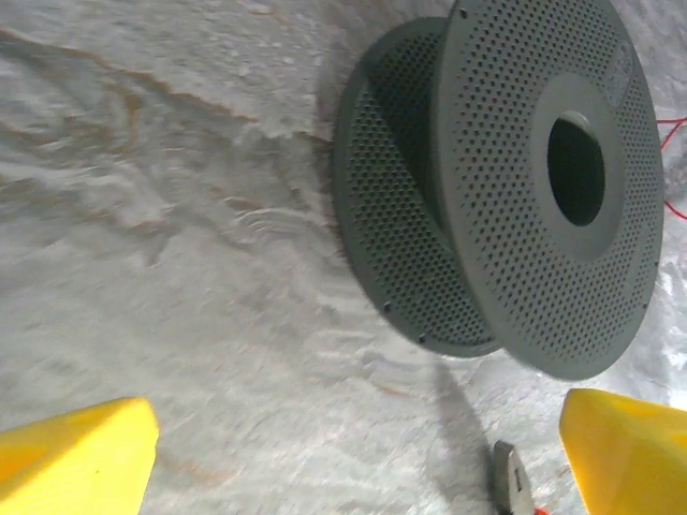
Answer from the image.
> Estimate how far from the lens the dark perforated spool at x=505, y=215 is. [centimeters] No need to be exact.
16 centimeters
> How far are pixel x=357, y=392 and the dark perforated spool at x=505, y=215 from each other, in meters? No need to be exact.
0.11 meters
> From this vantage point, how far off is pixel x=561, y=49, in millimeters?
191 millimeters
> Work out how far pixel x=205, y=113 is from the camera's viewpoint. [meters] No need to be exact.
0.16 meters
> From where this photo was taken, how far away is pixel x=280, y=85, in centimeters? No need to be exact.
18 centimeters
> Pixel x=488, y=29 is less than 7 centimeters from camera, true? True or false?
false
